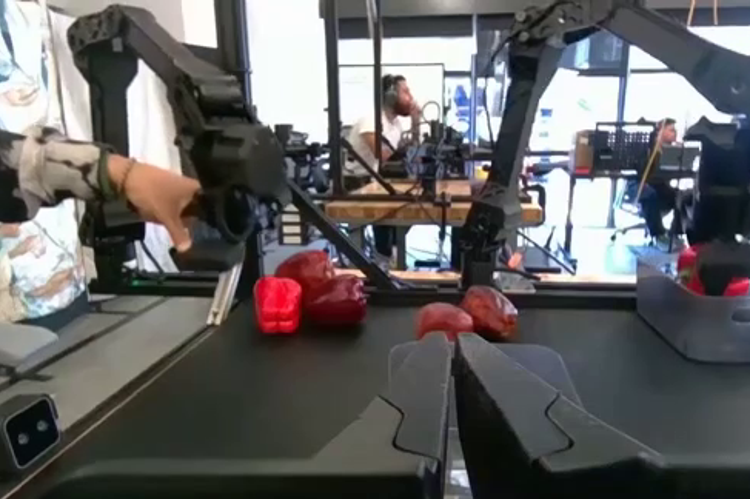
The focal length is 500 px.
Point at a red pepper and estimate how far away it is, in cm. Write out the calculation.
Location: (277, 290)
Edges: (277, 277), (277, 333)
Span in pixels = 333 − 277 = 56 px
Actual span ≈ 7.4 cm
Distance from the camera = focal length × actual span / span in pixels = 500 × 7.4 / 56 = 66.1 cm
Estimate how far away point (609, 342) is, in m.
0.64
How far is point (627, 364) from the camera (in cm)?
57.7
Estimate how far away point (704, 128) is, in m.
0.55
